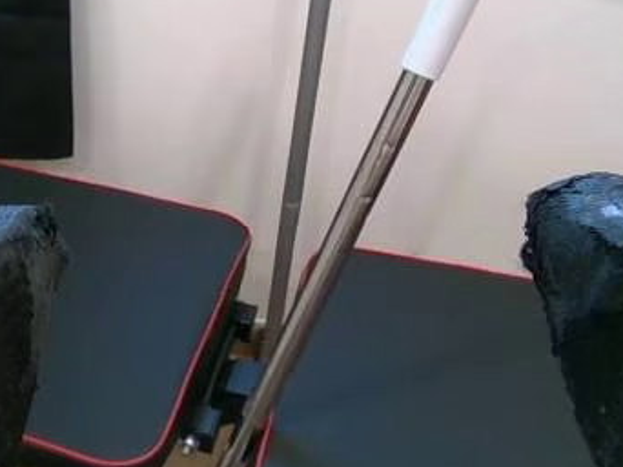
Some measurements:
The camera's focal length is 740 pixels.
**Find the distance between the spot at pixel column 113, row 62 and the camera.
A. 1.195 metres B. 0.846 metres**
B.

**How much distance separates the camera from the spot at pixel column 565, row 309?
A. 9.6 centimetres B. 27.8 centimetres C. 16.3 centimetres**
A.

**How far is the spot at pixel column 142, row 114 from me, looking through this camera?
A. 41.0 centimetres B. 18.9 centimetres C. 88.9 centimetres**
C.

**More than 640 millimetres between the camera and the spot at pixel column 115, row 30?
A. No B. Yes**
B.

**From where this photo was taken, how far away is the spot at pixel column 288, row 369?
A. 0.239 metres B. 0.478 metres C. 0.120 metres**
B.

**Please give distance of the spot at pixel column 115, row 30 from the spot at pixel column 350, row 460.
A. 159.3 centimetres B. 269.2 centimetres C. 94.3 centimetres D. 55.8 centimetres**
D.

